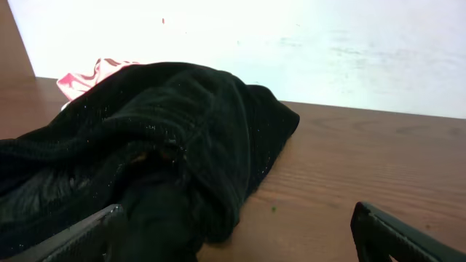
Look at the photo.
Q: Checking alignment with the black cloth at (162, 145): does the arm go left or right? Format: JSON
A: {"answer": "left"}
